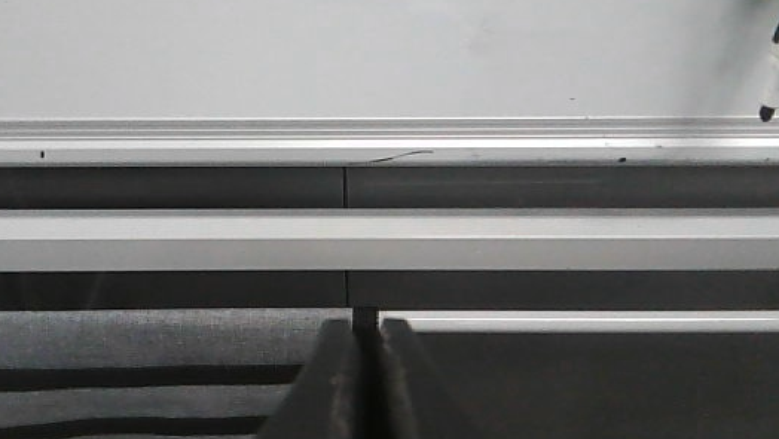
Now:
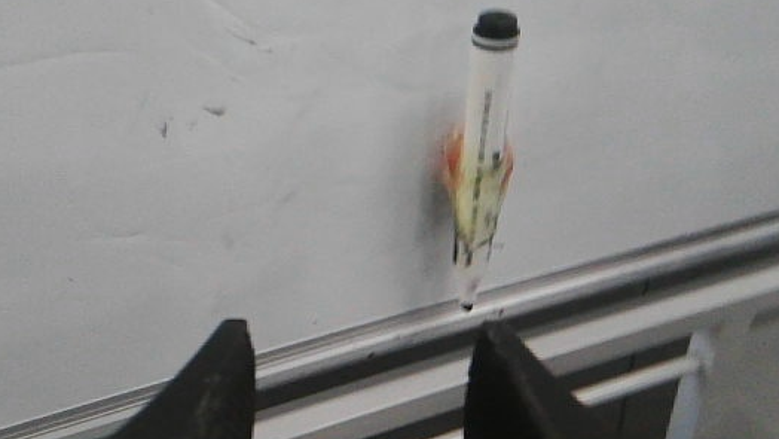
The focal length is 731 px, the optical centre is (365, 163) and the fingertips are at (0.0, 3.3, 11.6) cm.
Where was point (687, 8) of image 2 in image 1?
out of view
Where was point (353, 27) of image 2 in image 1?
out of view
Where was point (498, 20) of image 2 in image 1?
out of view
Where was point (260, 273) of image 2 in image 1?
[536, 8]
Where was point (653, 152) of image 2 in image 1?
out of view
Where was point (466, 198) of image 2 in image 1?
out of view
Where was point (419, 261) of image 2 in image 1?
[718, 51]
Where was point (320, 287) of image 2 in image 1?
[593, 51]
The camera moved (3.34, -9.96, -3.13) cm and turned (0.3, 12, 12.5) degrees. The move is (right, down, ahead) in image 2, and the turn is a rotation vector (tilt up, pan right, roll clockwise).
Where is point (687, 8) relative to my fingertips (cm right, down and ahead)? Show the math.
Same point in image 1: out of view, so can't triangulate
Estimated depth ~ 28.4 cm
Right of the camera = (x - centre x) * depth / focal length = (687 - 365) * 28.4 / 731 = 12.5 cm
Down from the camera = (y - centre y) * depth / focal length = (8 - 163) * 28.4 / 731 = -6.0 cm
From the fingertips = (right, down, depth) - fingertips = (12.5, -6.0, 28.4) - (0.0, 3.3, 11.6) = (12.5, -9.3, 16.8) cm
If I closed now, would that point be between the fingertips? no
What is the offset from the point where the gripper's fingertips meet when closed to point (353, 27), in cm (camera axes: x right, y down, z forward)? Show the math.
Same point in image 1: out of view, so can't triangulate
Estimated depth ~ 24.4 cm
Right of the camera = (x - centre x) * depth / focal length = (353 - 365) * 24.4 / 731 = -0.4 cm
Down from the camera = (y - centre y) * depth / focal length = (27 - 163) * 24.4 / 731 = -4.5 cm
From the fingertips = (right, down, depth) - fingertips = (-0.4, -4.5, 24.4) - (0.0, 3.3, 11.6) = (-0.4, -7.8, 12.8) cm
If I closed now, would that point be between the fingertips? no
